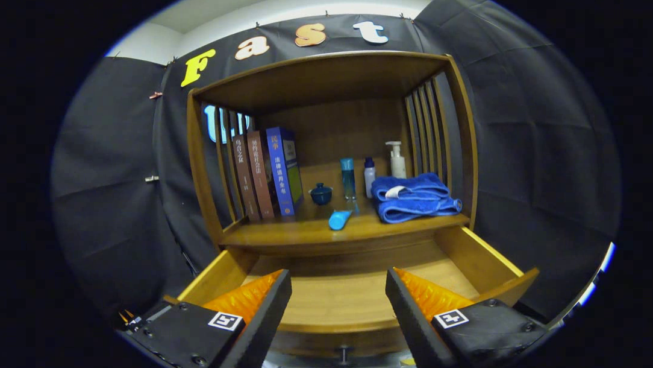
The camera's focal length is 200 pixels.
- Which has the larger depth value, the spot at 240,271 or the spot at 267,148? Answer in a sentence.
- Given the spot at 240,271 and the spot at 267,148, the farther one from the lens is the spot at 267,148.
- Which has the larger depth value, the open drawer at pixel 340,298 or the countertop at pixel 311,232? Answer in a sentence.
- Given the open drawer at pixel 340,298 and the countertop at pixel 311,232, the farther one from the lens is the countertop.
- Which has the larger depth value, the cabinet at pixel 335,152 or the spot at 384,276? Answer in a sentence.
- Given the cabinet at pixel 335,152 and the spot at 384,276, the farther one from the lens is the cabinet at pixel 335,152.
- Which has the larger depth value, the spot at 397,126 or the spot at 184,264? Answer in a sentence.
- Given the spot at 397,126 and the spot at 184,264, the farther one from the lens is the spot at 184,264.
